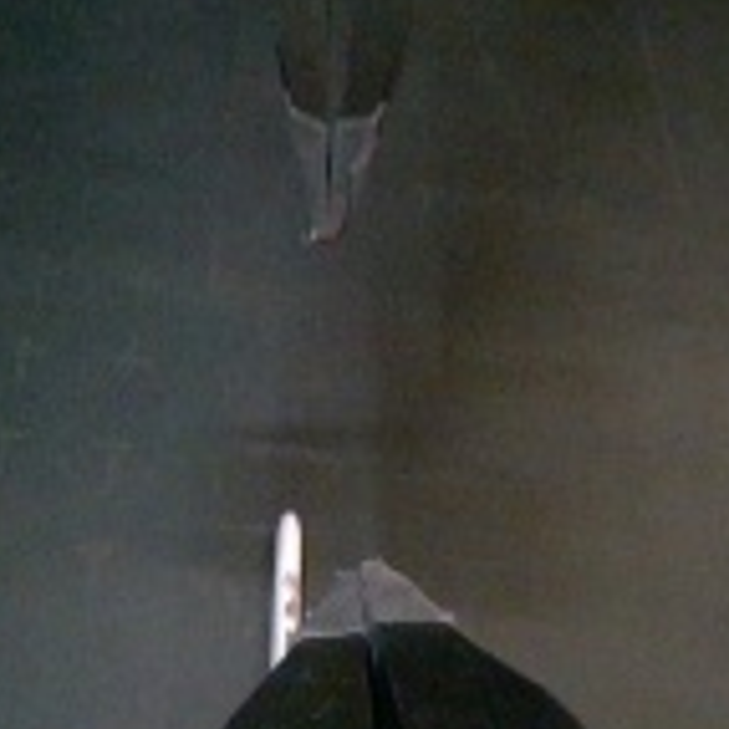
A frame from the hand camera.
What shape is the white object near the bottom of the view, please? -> Long and thin, with a rounded end.
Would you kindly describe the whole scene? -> Two dark gripper fingers with grey tips reach in from the top and bottom of the view, over a plain, dark surface. A slim white object lies beside the lower finger, partly hidden by it. The picture is dim and slightly blurry, and the rest of the surface looks empty.
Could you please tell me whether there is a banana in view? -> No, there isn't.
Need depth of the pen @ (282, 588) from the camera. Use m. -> The z-distance from the camera to the pen @ (282, 588) is 0.329 m.
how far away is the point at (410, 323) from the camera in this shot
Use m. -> From the lens, the point at (410, 323) is about 0.419 m away.
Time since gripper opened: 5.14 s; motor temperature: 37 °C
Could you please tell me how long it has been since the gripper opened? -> It has been 5.14 s since the gripper opened.
